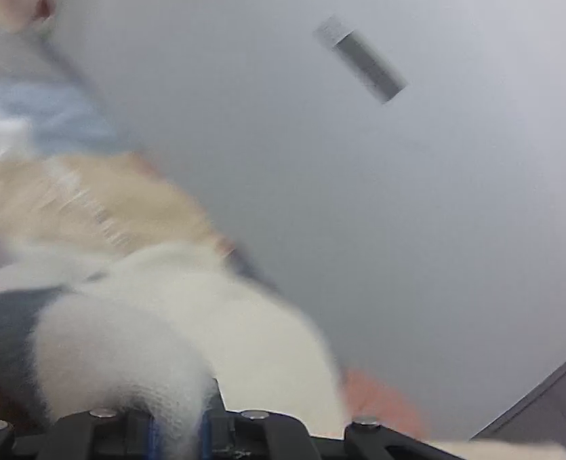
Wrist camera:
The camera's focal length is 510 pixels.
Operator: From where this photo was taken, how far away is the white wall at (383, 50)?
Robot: 1.71 m.
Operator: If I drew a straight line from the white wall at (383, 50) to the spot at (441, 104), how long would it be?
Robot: 0.27 m.
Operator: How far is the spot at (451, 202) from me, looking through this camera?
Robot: 1.78 m.
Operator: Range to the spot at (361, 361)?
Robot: 1.89 m.
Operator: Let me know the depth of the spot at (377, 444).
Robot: 0.09 m.
